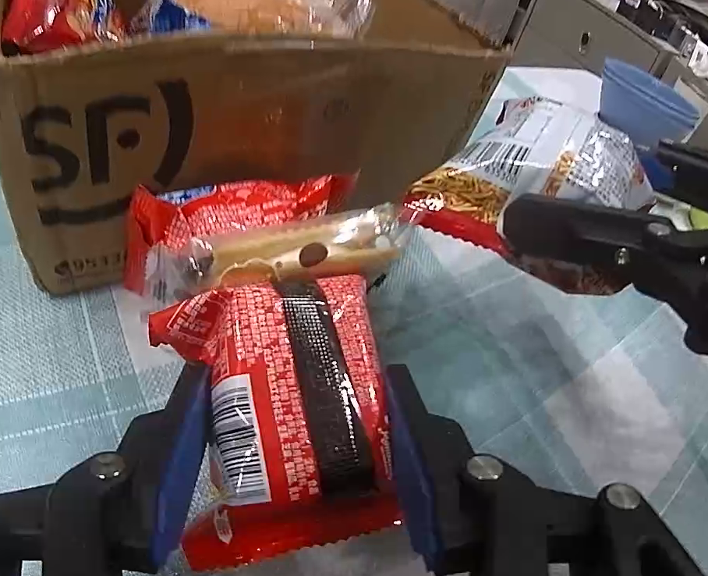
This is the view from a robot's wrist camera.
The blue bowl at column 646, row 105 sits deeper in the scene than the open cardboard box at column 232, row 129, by 50 centimeters.
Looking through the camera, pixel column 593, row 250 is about 15 centimeters away.
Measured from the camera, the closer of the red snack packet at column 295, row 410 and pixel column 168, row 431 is pixel column 168, row 431.
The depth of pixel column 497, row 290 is 29 centimeters.
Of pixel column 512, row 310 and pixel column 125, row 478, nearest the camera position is pixel column 125, row 478.
